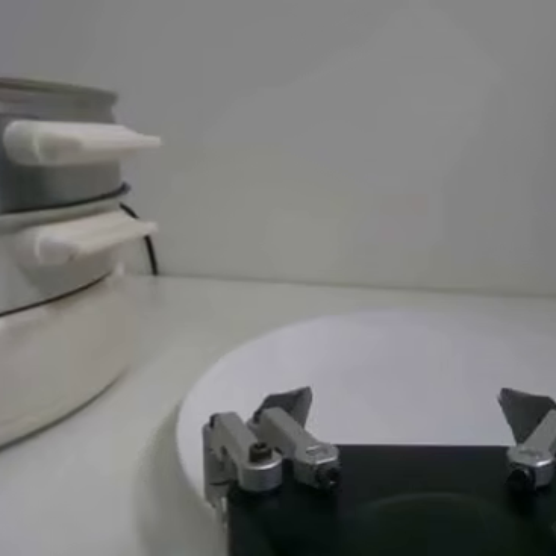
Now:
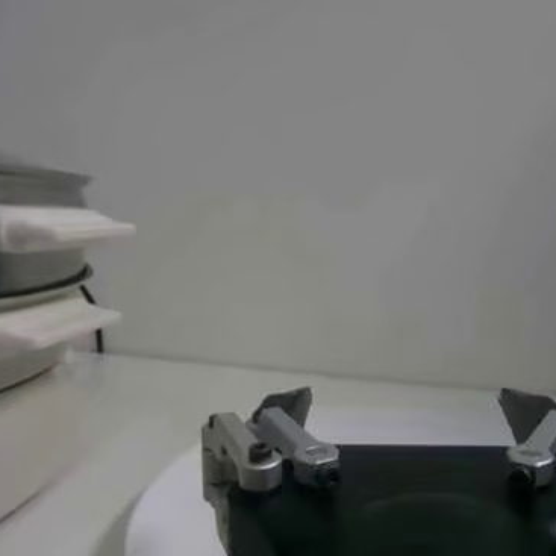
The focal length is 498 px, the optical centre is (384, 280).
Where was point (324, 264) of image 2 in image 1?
[359, 179]
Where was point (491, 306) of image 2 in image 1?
[531, 214]
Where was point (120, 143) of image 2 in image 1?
[152, 67]
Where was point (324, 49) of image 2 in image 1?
out of view
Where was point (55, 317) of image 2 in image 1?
[97, 227]
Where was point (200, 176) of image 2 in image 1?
[231, 96]
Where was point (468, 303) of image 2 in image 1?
[507, 212]
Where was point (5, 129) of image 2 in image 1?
[44, 62]
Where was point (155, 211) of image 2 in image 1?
[191, 135]
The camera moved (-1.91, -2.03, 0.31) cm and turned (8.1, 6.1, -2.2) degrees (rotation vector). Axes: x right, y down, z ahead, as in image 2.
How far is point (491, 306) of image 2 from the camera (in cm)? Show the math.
Same point in image 1: (531, 214)
Lens distortion: small
Corrected for the turn = (531, 214) rotated by (-8.1, -6.1, 2.2) degrees = (475, 290)
Disparity in x = 475 - 491 = -16 px
Pixels from centre = 475 - 384 = 91 px
Depth = (focal length × move right - pixels from centre × move ahead) / disparity = (498 × (-1.91) - 91 × 0.31) / (-16) = (-951.18 - 28.21) / (-16) = -979.39 / (-16) = 61.2 cm
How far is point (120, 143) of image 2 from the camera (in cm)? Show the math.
Same point in image 1: (152, 67)
Lens distortion: small
Corrected for the turn = (152, 67) rotated by (-8.1, -6.1, 2.2) degrees = (105, 127)
Disparity in y = 127 - 143 = -16 px
Pixels from centre = 127 - 280 = -153 px
Depth = (focal length × move down - pixels from centre × move ahead) / disparity = (498 × (-2.03) - (-153) × 0.31) / (-16) = (-1010.94 - (-47.43)) / (-16) = -963.51 / (-16) = 60.2 cm
